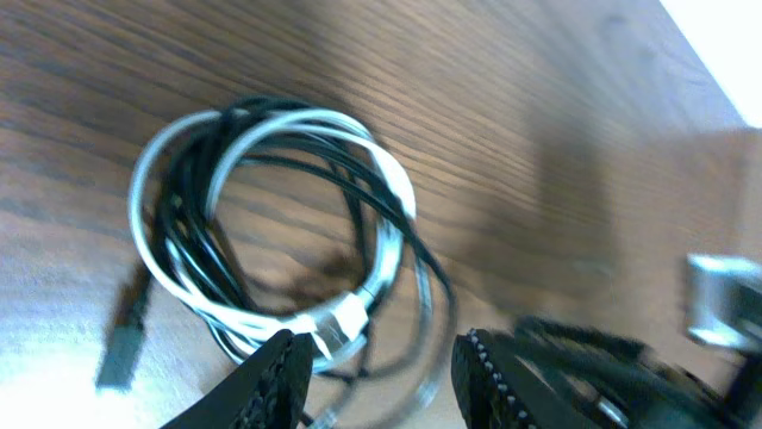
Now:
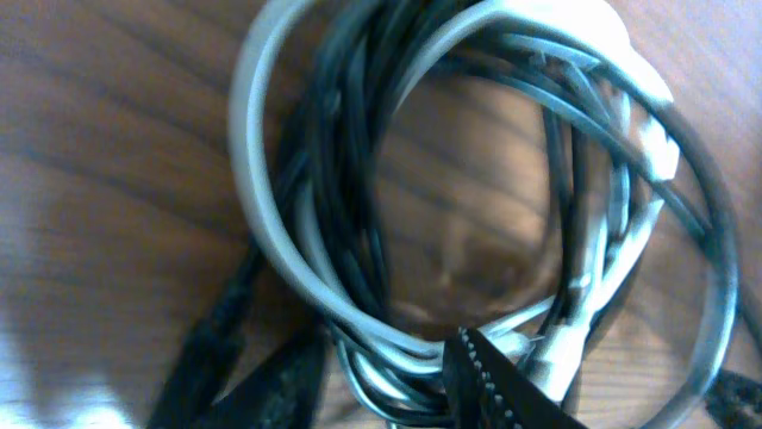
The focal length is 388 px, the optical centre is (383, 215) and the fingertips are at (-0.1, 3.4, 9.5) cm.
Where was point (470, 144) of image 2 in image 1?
[303, 187]
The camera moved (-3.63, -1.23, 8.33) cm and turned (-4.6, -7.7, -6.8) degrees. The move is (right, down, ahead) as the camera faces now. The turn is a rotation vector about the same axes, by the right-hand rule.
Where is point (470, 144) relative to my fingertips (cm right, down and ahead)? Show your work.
Same point in image 1: (303, 187)
Lens distortion: small
With the camera's turn undone = (303, 187) rotated by (4.6, 7.7, 6.8) degrees = (361, 150)
Shift in x = 361 − 470 = -109 px
Pixels from centre = 361 − 383 = -22 px
Depth = (focal length × move right − pixels from centre × move ahead) ÷ shift = (388 × (-3.63) − (-22) × 8.33) ÷ (-109) = (-1408.44 − (-183.26)) ÷ (-109) = -1225.18 ÷ (-109) = 11.2 cm
Right of the camera = (x − centre x) × depth ÷ focal length = (470 − 383) × 11.2 ÷ 388 = 2.5 cm
Down from the camera = (y − centre y) × depth ÷ focal length = (144 − 215) × 11.2 ÷ 388 = -2.0 cm
From the fingertips = (right, down, depth) − fingertips = (2.5, -2.0, 11.2) − (-0.1, 3.4, 9.5) = (2.6, -5.4, 1.7) cm
Between the fingers? no
